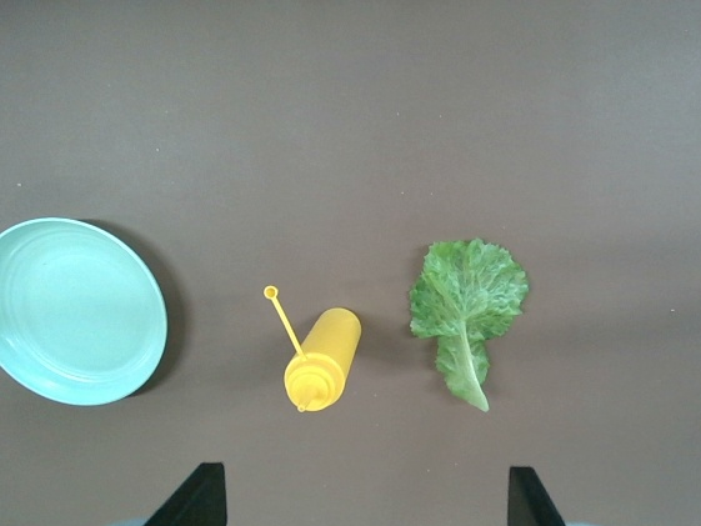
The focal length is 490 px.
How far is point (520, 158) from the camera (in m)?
0.47
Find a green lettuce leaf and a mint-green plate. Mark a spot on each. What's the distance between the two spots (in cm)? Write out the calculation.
Green lettuce leaf: pixel (467, 294), depth ≈ 48.3 cm
Mint-green plate: pixel (81, 300), depth ≈ 50.6 cm
Offset in the image plane ≈ 40.4 cm
Depth offset = 50.6 − 48.3 = 2.3 cm
Total distance = √(offset in the image plane² + depth offset²) = √(40.4² + 2.3²) = 40.5 cm
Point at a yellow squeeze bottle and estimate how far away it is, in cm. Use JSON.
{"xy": [315, 377], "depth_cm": 36.2}
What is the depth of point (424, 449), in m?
0.55
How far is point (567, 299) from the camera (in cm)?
50.0
